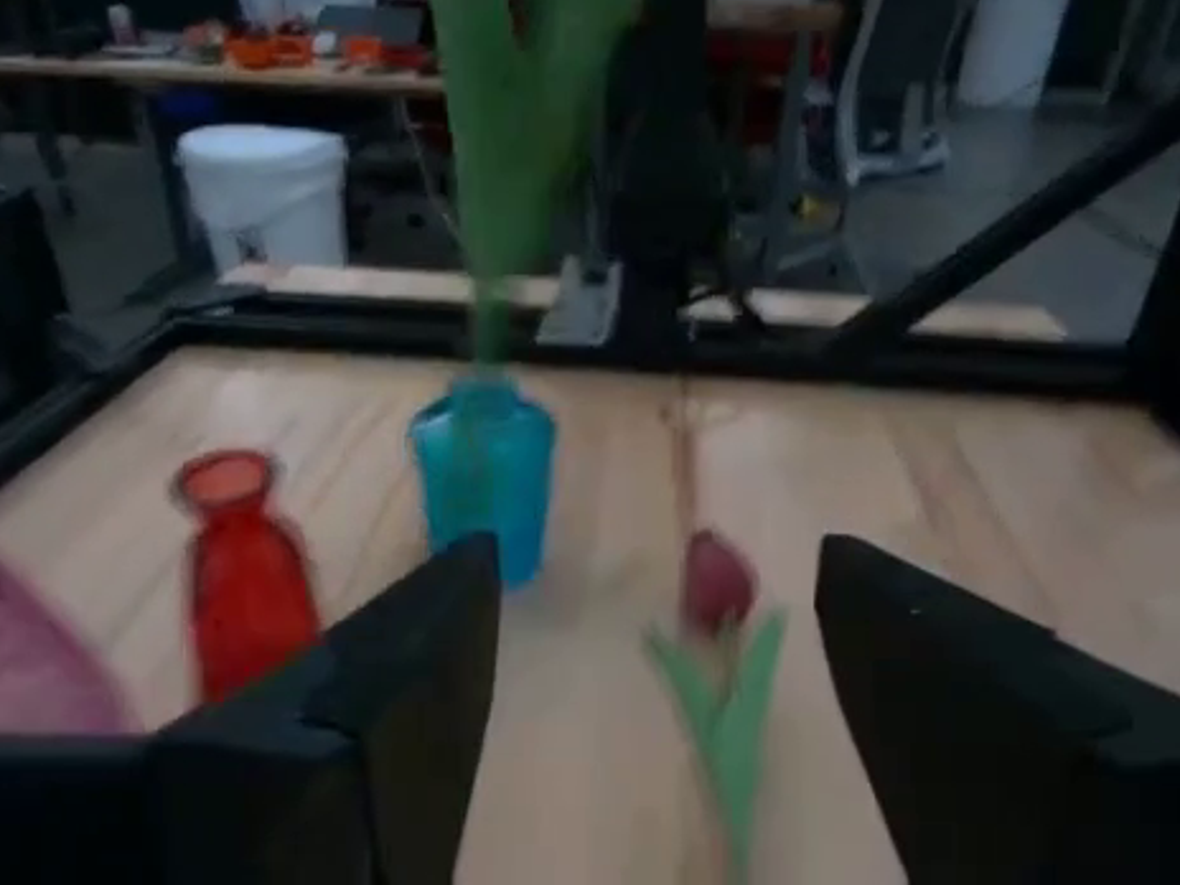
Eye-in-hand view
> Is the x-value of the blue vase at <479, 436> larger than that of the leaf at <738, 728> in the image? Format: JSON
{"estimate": "no"}
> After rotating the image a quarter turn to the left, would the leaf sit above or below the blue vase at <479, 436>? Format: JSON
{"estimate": "above"}
